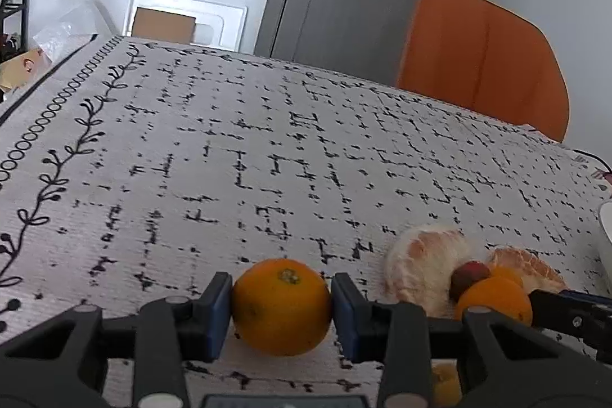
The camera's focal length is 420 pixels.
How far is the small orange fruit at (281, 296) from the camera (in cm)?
14.0
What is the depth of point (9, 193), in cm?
18.9
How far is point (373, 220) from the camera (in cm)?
25.1
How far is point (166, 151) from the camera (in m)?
0.26
